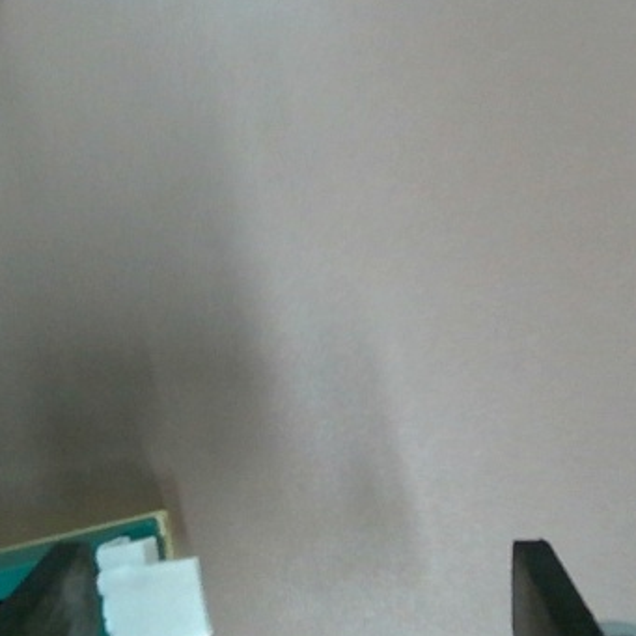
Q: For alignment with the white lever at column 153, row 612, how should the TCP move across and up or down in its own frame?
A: The gripper should go 4.3 cm to the left and 3.0 cm down.
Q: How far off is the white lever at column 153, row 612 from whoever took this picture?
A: It's roughly 20.1 cm from the lens.
